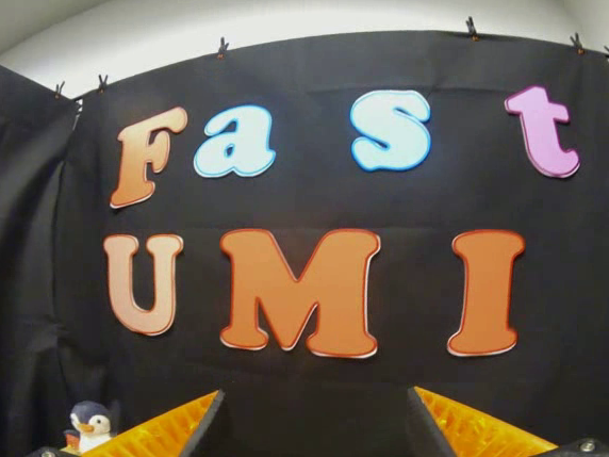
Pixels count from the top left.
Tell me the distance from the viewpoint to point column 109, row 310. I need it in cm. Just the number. 87.0
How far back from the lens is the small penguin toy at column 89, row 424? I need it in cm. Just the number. 52.6
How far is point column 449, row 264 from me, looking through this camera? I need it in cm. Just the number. 65.0
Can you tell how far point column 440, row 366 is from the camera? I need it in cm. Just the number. 60.8
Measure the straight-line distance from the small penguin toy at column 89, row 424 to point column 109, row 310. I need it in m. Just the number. 0.413
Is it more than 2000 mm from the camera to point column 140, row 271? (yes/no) No.
